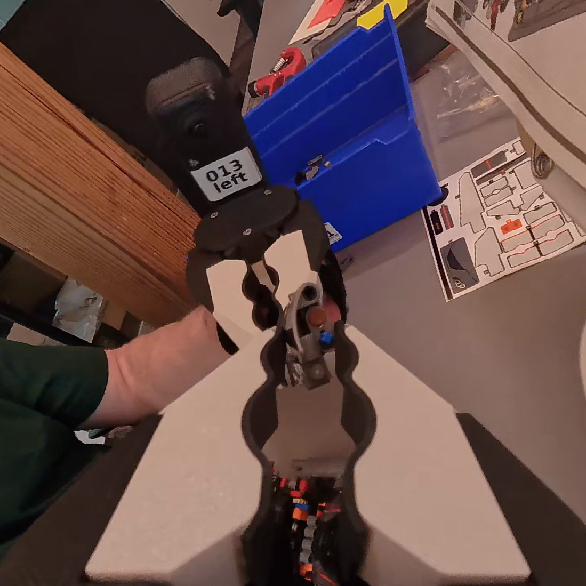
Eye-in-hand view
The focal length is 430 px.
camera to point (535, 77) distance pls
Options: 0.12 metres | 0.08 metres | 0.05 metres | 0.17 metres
0.17 metres
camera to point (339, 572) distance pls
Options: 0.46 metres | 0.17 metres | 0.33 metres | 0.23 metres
0.23 metres
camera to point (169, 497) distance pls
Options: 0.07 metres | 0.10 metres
0.07 metres
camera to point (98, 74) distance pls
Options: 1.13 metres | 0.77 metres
1.13 metres
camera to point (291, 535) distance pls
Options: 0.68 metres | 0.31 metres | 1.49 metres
0.31 metres
